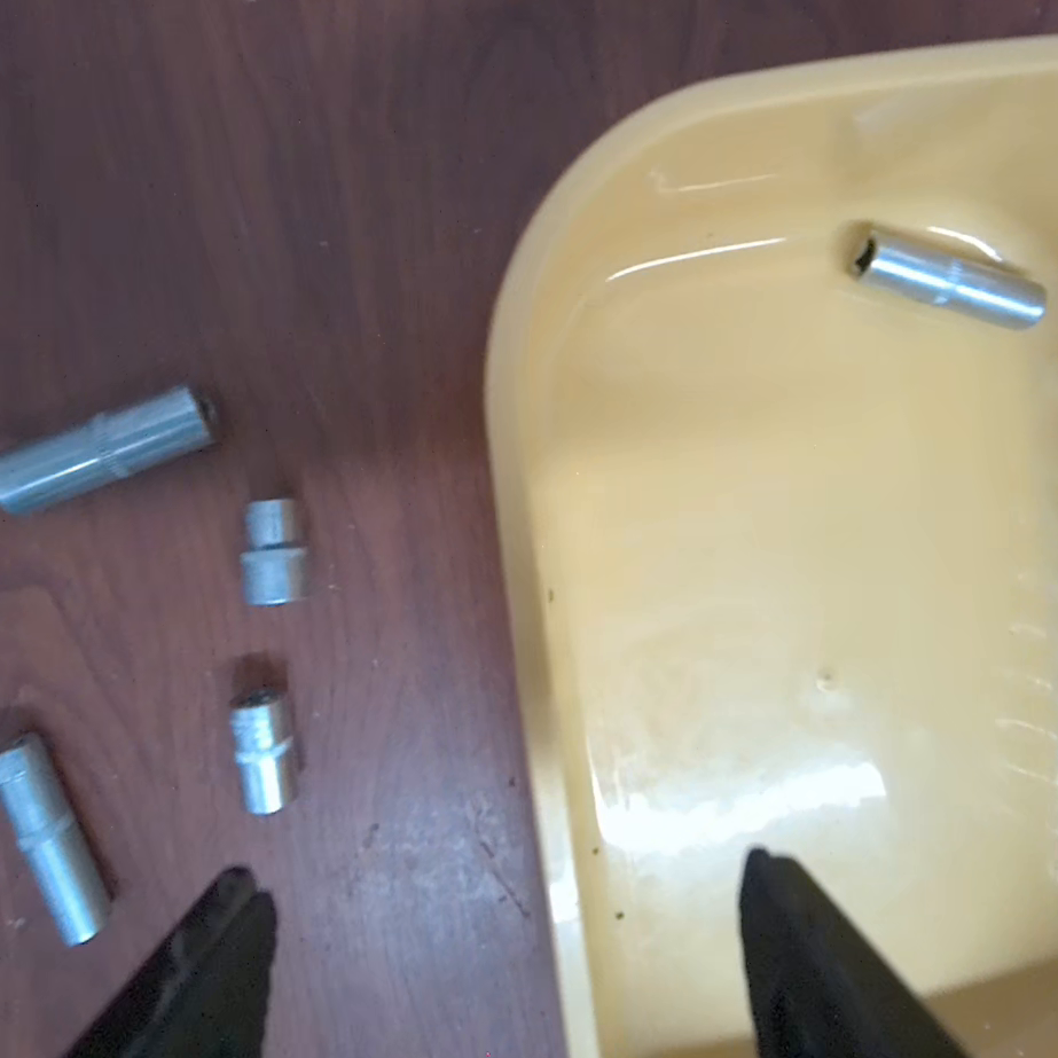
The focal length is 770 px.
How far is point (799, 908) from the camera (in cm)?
8.1
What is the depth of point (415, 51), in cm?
18.7
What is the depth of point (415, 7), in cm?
18.7
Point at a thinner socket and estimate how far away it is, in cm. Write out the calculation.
Position in the image: (23, 775)
Endpoints: (10, 745), (93, 936)
Apparent span = √((93 − 10)² + (936 − 745)²) = 208 px
True span ≈ 4.7 cm
Depth = focal length × true span ÷ apparent span = 770 × 4.7 ÷ 208 = 17.4 cm
